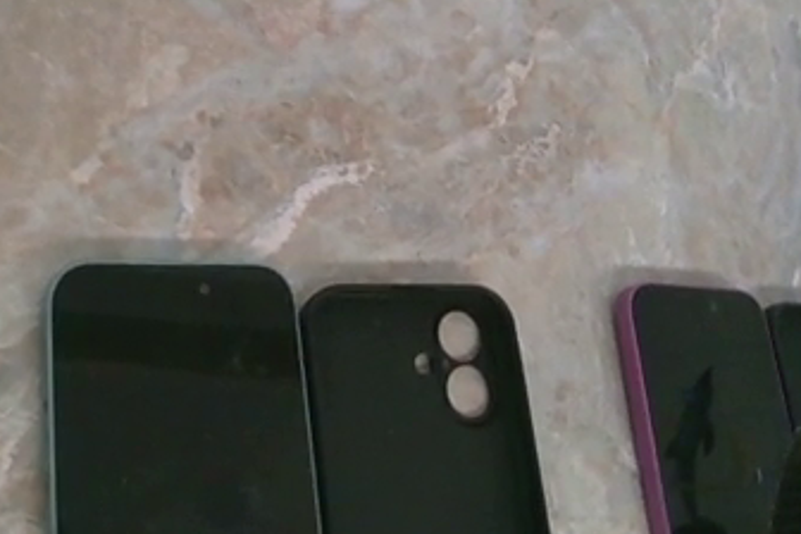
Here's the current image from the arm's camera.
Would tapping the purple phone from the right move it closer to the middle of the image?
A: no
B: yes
B
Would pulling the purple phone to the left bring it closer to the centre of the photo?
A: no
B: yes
B
